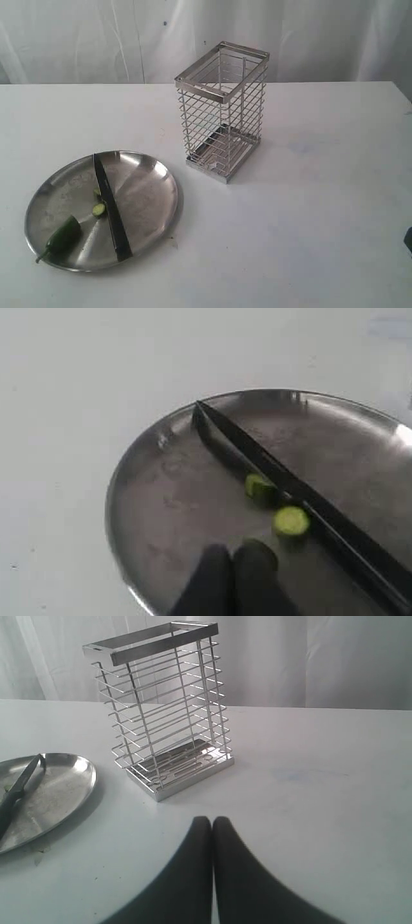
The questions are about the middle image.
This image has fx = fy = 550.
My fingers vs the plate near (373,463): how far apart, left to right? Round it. right 11cm
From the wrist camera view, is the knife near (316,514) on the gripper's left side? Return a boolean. false
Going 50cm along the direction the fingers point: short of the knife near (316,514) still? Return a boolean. false
